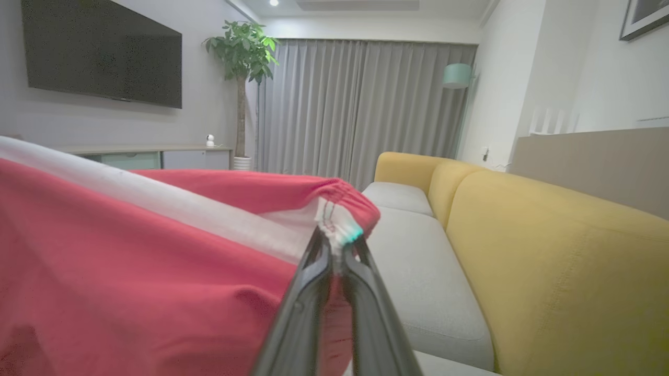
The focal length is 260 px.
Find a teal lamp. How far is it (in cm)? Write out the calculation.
Pixel: (457, 75)
Edges: (442, 75), (471, 75)
Span in pixels = 471 - 442 = 29 px
Actual span ~ 29.7 cm
Depth = focal length * actual span / span in pixels = 260 * 29.7 / 29 = 266.3 cm
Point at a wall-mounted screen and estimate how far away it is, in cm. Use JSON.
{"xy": [102, 52], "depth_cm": 181.6}
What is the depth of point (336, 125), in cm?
378.0
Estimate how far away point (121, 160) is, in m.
1.90
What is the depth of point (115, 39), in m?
1.88
